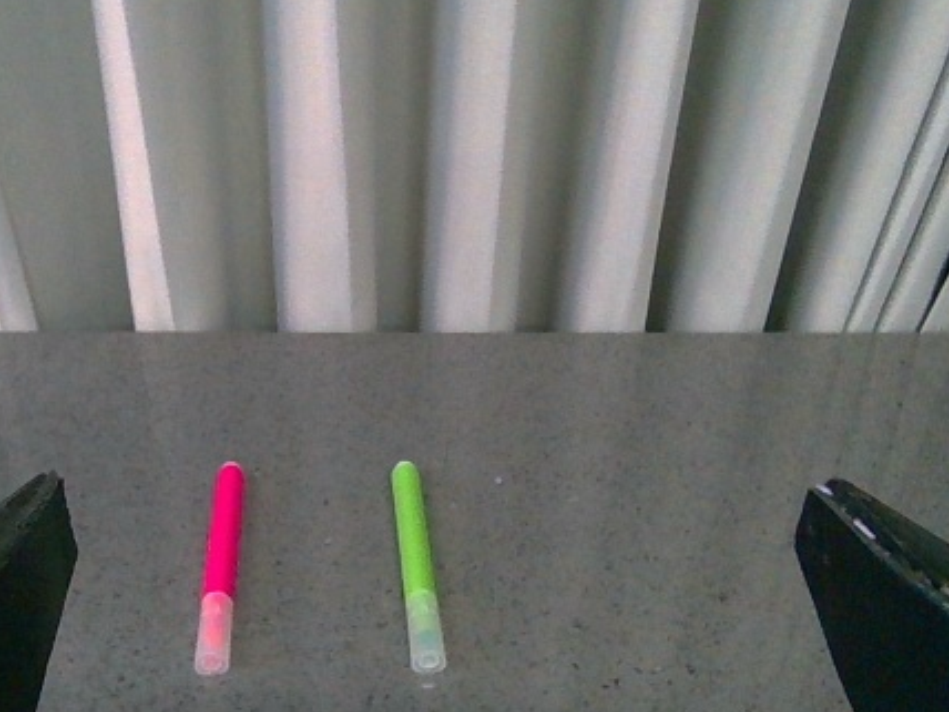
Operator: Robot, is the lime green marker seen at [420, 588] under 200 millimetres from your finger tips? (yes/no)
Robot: No
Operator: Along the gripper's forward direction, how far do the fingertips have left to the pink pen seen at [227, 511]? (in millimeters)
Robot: 281 millimetres
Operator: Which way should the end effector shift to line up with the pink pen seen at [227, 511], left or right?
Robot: Left
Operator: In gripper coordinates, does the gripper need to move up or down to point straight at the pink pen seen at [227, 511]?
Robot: Down
